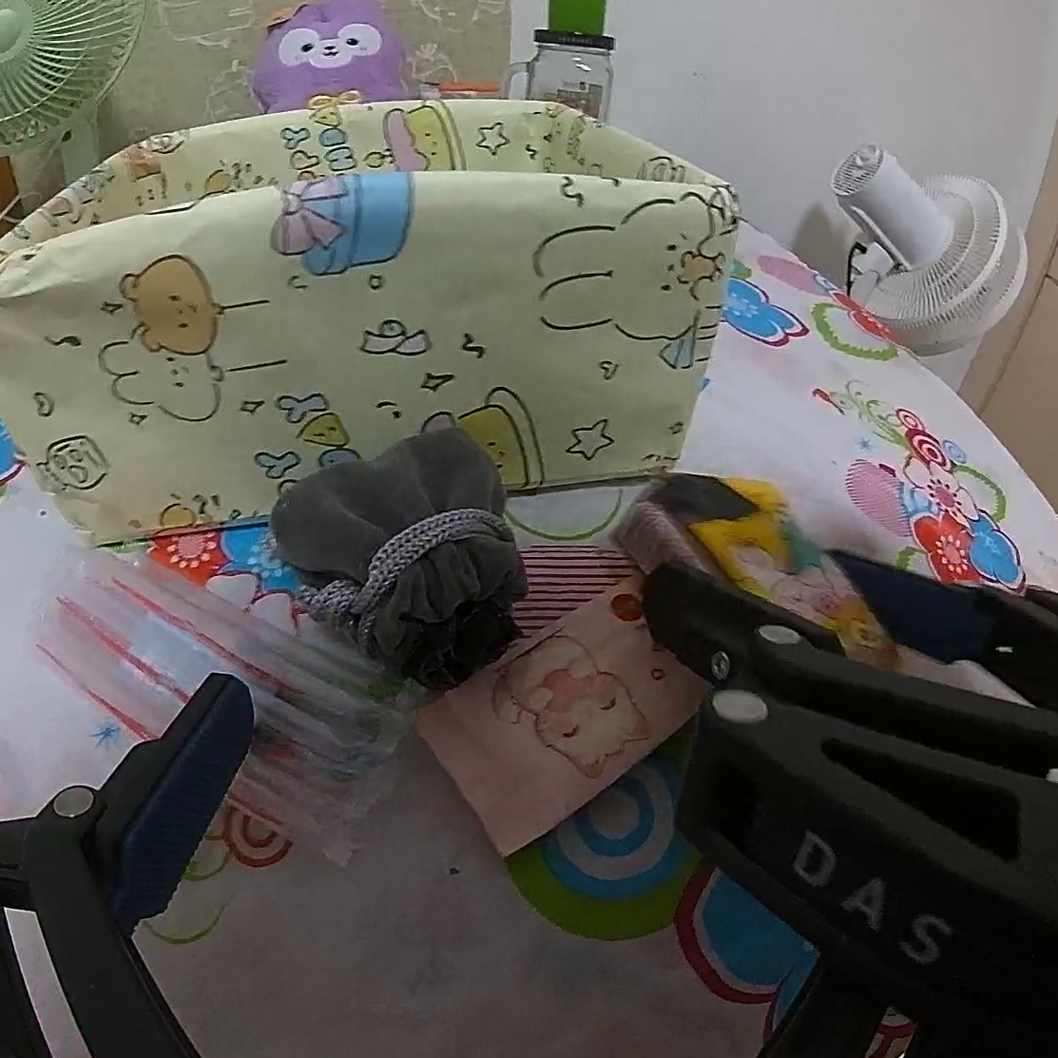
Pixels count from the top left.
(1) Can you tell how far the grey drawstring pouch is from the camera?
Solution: 4.5 in
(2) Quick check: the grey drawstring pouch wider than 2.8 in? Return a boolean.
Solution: false
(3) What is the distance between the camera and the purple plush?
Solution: 14.7 in
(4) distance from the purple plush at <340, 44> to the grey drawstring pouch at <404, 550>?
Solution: 19.7 in
